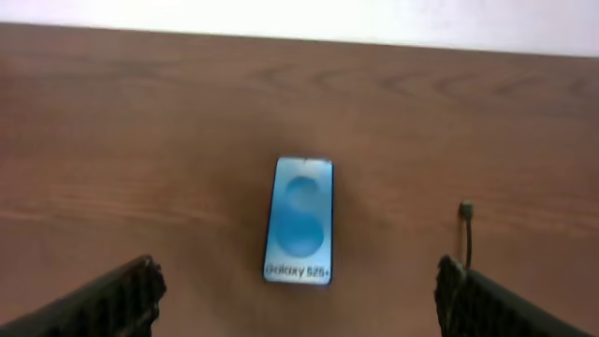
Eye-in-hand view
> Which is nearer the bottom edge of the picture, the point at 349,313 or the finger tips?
the point at 349,313
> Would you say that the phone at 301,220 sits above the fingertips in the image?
yes
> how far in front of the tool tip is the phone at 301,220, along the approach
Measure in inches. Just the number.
8.6
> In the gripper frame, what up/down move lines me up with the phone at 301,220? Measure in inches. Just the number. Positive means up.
-5.3
